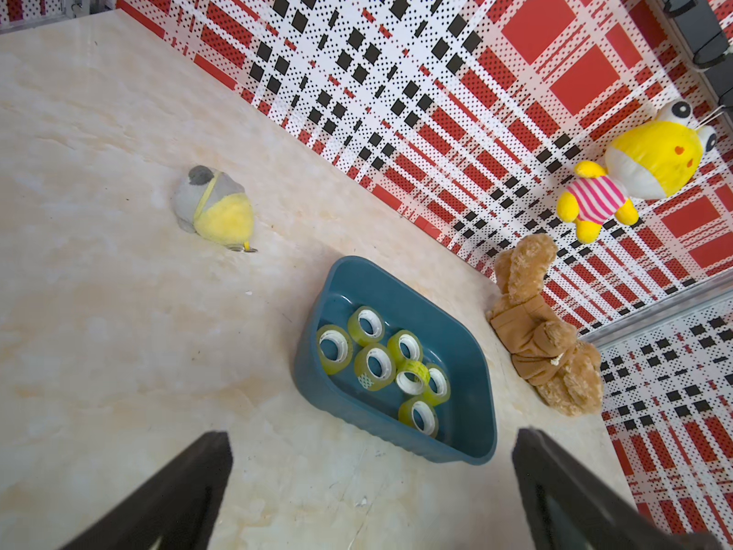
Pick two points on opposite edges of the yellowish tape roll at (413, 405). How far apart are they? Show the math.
True size ~ 5.2 cm
Opposite edges: (401, 404), (438, 423)
Size in pixels = sqrt((438 - 401)**2 + (423 - 404)**2) = 42 px
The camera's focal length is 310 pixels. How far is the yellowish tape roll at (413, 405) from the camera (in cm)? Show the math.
Distance = focal length * true size / size in pixels = 310 * 5.2 / 42 = 38.4 cm
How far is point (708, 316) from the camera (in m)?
0.69
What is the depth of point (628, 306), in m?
0.78
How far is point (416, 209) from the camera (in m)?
0.67
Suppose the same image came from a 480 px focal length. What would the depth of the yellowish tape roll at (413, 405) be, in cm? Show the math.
Distance = focal length * true size / size in pixels = 480 * 5.2 / 42 = 59.4 cm
